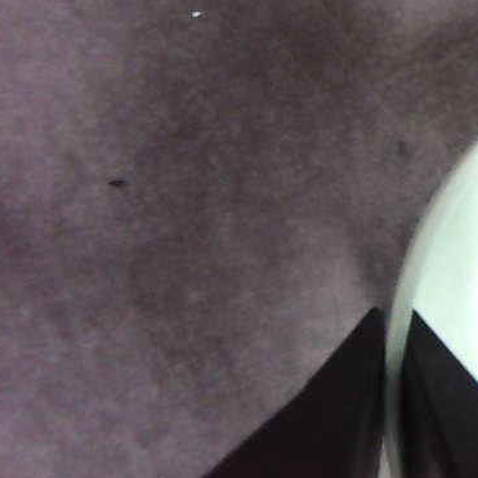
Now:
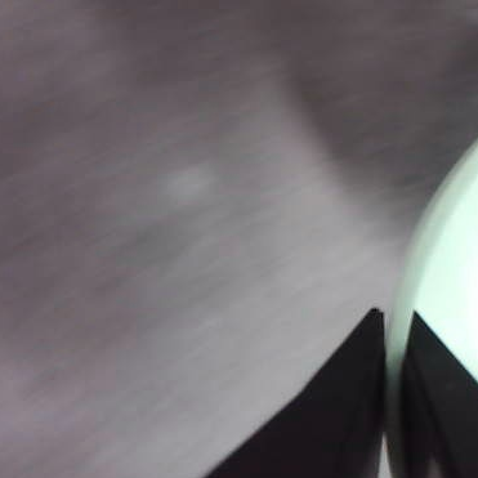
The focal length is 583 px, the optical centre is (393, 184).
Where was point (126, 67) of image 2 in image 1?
out of view
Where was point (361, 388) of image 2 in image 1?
on the gripper
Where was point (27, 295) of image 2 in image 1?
[409, 39]
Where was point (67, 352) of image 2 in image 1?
[432, 125]
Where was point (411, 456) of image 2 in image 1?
on the gripper
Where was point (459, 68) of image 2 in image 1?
out of view
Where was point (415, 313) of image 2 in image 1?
on the gripper
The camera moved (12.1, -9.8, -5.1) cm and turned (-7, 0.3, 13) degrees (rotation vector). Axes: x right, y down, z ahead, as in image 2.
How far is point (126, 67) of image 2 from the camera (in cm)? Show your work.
Same point in image 1: out of view, so can't triangulate
Estimated depth ≈ 20.6 cm
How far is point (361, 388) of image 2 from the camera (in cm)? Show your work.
Same point in image 1: it moves with the camera, so can't triangulate
Estimated depth ≈ 8.8 cm
